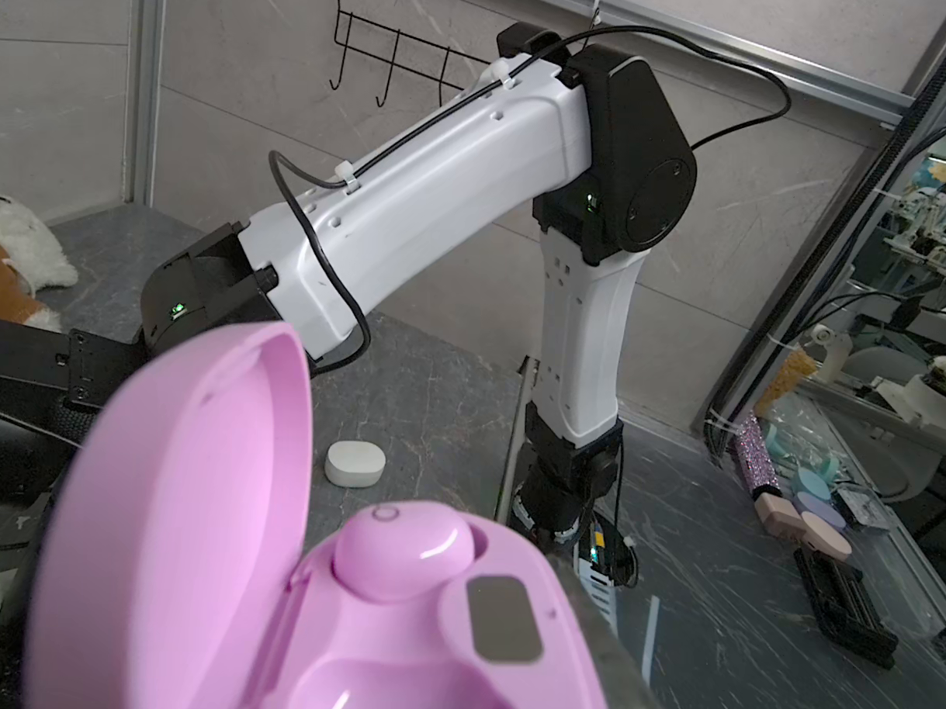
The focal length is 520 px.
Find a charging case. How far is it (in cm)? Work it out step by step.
Position in the image: (392, 660)
Opposite edges: (40, 555), (542, 555)
Apparent span = 542 - 40 = 502 px
True span ≈ 6.1 cm
Distance = focal length * true span / apparent span = 520 * 6.1 / 502 = 6.3 cm
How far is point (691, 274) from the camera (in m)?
0.741
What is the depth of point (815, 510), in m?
0.692
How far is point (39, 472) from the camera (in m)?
0.218
